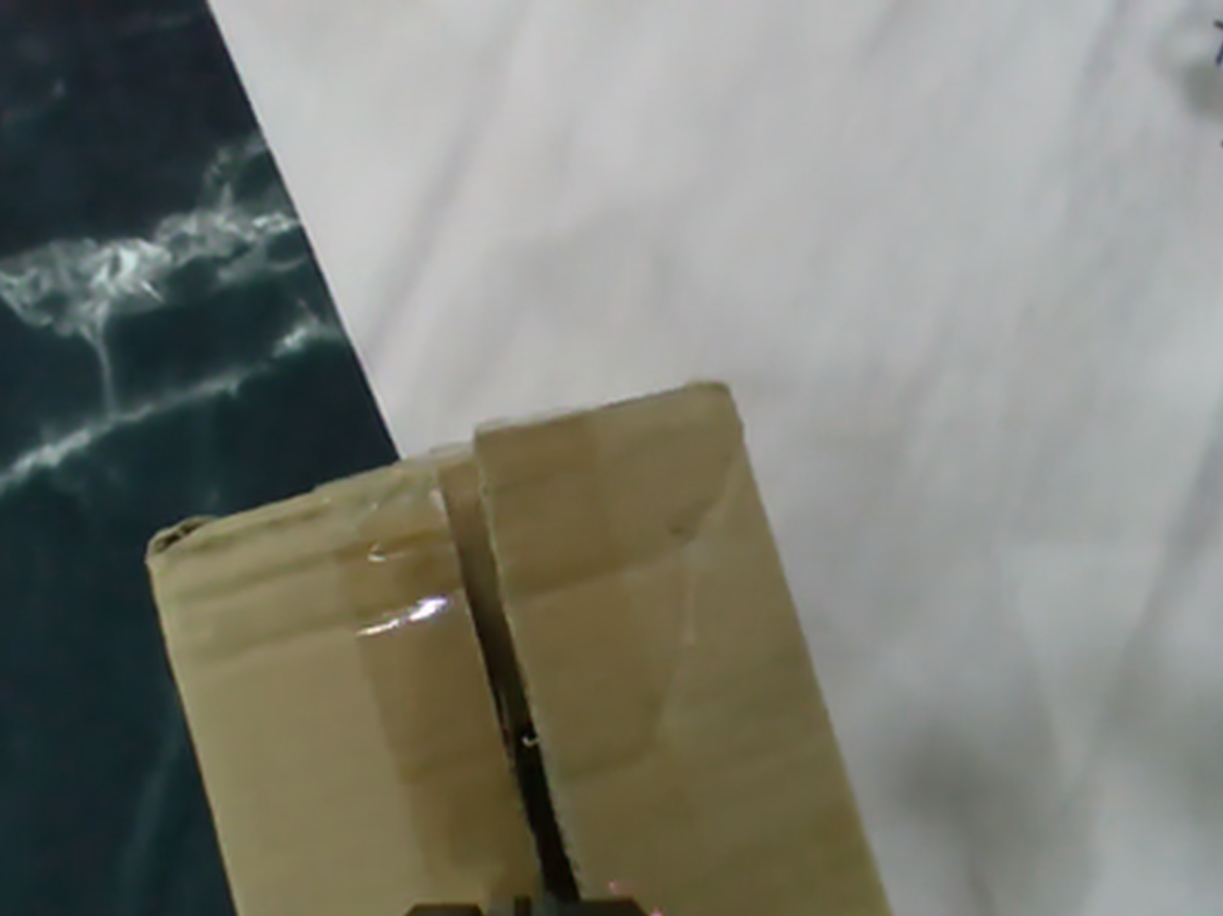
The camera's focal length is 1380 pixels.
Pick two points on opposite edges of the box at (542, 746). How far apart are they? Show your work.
Physical size ≈ 10.8 cm
Endpoints: (219, 830), (812, 676)
Apparent size = √((812 - 219)² + (830 - 676)²) = 613 px
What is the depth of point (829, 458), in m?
0.386
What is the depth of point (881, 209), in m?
0.387
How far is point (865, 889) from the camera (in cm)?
24.0
